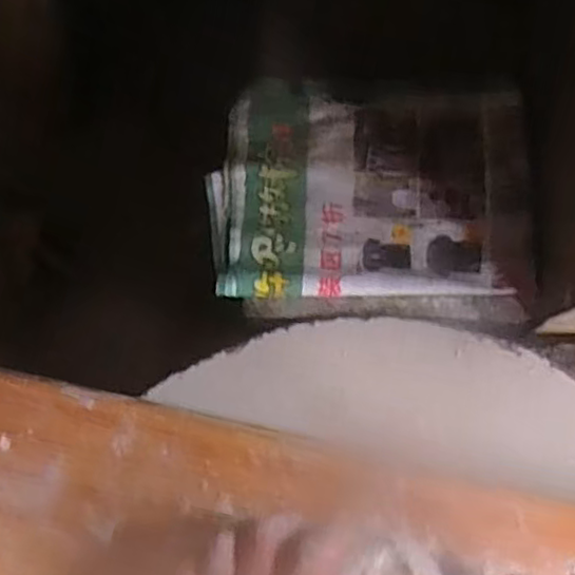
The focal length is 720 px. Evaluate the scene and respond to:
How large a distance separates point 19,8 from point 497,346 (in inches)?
32.12

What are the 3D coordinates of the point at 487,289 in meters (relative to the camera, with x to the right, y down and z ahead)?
(0.138, 0.001, 0.489)

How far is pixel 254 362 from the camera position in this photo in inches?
19.40

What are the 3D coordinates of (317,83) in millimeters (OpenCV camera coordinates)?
(22, -152, 530)

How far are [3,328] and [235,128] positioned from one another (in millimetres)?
694

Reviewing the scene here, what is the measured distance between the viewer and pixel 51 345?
1102 millimetres

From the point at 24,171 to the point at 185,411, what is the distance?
0.714 metres

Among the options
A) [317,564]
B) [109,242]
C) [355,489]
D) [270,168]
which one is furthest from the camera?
[109,242]

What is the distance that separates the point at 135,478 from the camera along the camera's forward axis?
46.4 centimetres

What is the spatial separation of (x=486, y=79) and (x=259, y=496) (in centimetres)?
33.2

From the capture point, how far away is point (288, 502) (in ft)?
1.486

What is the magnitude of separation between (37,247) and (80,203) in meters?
0.092

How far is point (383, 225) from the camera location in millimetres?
502

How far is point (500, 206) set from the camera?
1.624 feet

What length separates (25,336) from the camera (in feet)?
3.568

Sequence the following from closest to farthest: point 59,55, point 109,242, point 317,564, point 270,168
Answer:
point 317,564, point 270,168, point 59,55, point 109,242

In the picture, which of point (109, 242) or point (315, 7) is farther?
point (109, 242)

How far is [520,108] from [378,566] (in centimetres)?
32.7

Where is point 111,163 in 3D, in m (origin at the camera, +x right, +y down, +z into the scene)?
(-0.268, -0.190, 1.090)

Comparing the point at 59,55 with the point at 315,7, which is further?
the point at 59,55

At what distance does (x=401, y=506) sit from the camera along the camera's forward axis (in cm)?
45.2

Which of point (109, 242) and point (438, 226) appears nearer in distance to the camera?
point (438, 226)

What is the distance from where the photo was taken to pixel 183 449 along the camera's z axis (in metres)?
0.464
